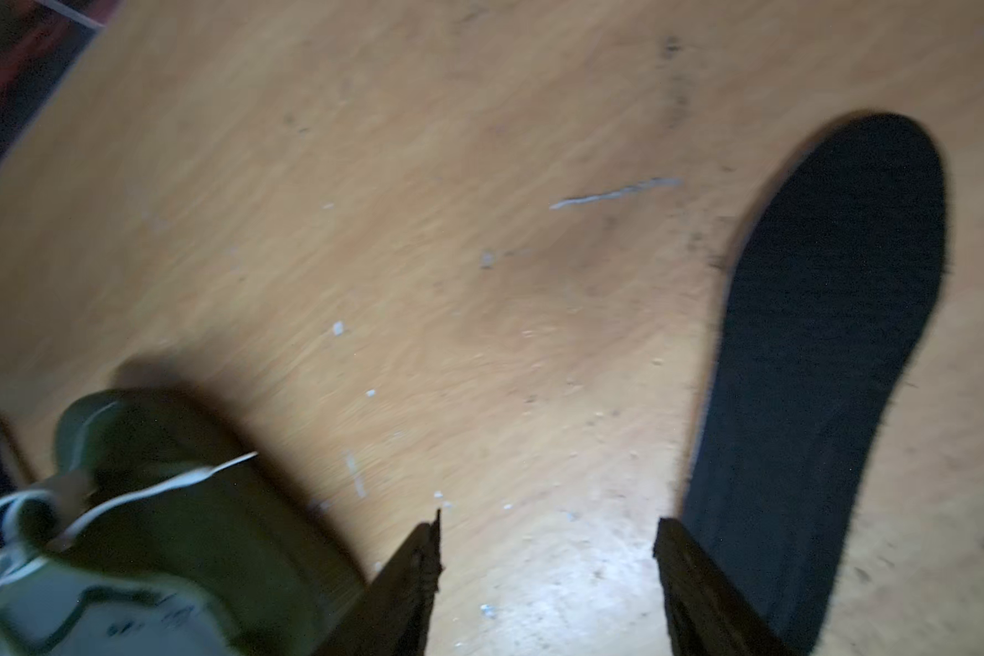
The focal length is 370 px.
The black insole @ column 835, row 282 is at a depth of sixteen centimetres.
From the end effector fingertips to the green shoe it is twenty-one centimetres.
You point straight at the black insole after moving thirteen centimetres right and three centimetres up.
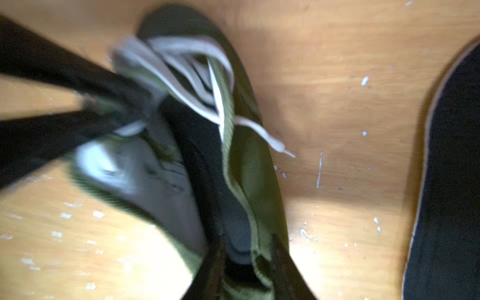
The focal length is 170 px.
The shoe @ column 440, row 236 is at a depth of thirteen centimetres.
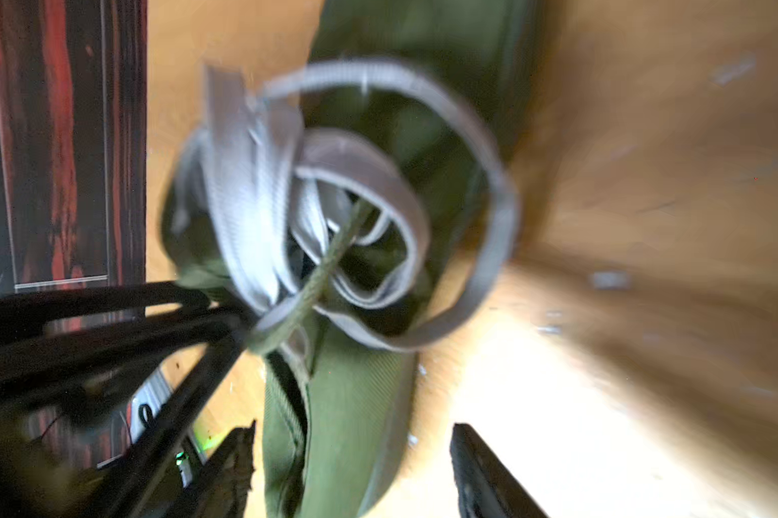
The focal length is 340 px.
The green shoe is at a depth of ten centimetres.
